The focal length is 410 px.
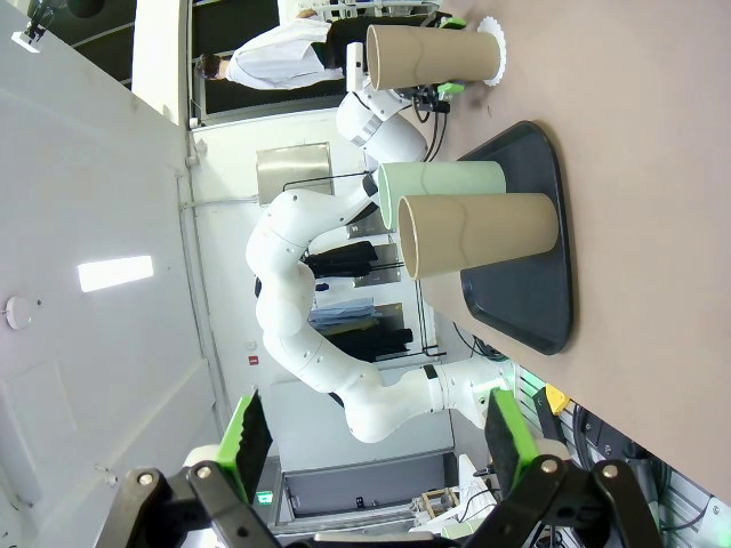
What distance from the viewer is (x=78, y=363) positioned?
6.625 ft

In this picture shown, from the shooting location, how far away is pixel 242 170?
14.035 ft

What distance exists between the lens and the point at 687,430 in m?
0.233

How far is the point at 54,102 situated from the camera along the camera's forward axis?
185.8cm

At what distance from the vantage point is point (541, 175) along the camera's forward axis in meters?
0.409

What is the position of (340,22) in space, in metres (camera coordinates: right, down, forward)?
(-0.181, -1.507, 2.049)

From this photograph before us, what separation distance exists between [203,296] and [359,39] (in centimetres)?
318.5

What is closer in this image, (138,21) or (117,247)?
(117,247)

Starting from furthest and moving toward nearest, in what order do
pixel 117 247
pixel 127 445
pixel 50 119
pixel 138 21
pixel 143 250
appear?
1. pixel 138 21
2. pixel 143 250
3. pixel 117 247
4. pixel 127 445
5. pixel 50 119

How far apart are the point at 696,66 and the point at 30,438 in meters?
2.452

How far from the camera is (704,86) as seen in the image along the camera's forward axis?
178 millimetres

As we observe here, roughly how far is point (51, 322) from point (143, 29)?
3.799 m

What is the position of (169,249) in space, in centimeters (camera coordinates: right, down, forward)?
(-194.3, -33.4, 363.9)

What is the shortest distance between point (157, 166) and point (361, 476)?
4001mm

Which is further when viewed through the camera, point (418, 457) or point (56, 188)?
point (418, 457)

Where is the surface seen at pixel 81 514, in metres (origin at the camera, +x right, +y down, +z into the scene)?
(-1.619, 1.282, 1.637)

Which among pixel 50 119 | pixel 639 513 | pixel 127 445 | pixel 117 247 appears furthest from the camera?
pixel 117 247

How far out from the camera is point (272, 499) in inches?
157.19

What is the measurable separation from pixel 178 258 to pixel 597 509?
168.40 inches

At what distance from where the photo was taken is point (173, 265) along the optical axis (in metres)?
3.693

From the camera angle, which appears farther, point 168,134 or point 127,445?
point 168,134

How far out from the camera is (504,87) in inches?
17.99

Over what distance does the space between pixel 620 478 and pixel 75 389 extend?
2.652 meters
